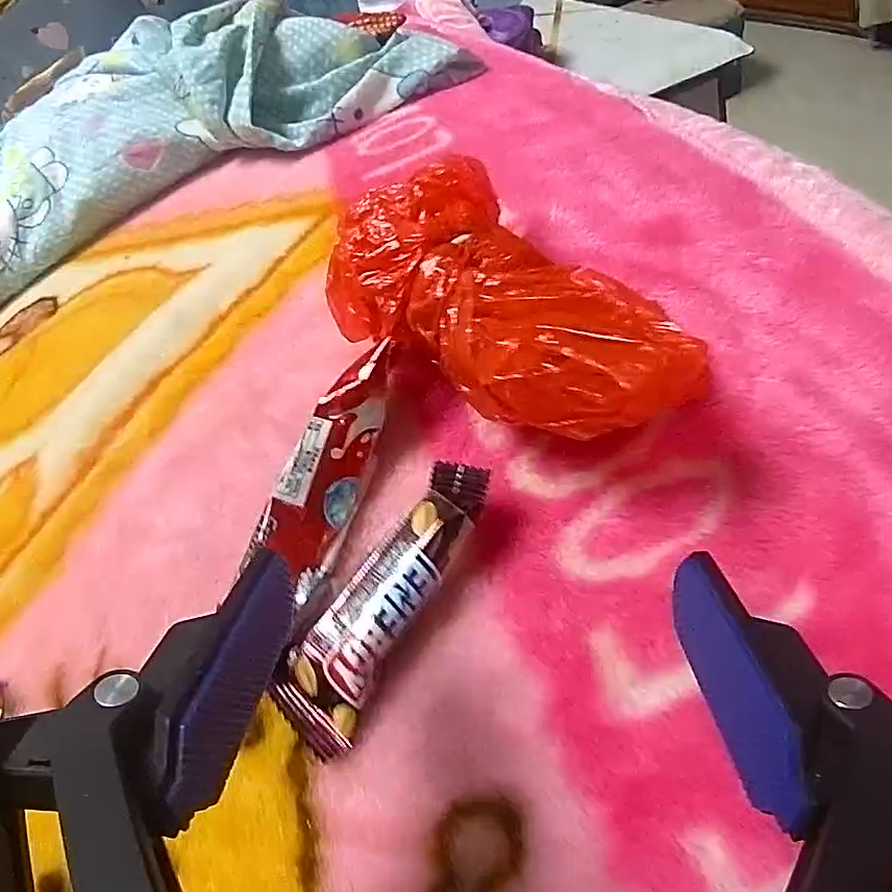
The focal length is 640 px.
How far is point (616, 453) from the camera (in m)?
0.174
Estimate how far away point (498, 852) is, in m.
0.112
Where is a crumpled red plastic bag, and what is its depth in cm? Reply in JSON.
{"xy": [511, 311], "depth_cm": 15.8}
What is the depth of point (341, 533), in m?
0.174
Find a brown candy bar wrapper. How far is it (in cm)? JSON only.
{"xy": [386, 602], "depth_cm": 14.5}
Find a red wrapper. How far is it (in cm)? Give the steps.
Location: (323, 477)
Edges: (298, 441), (369, 474)
Apparent span = sqrt((369 - 298)^2 + (474 - 441)^2) = 78 px
Physical span ≈ 2.3 cm
Depth = focal length * physical span / apparent span = 640 * 2.3 / 78 = 18.9 cm
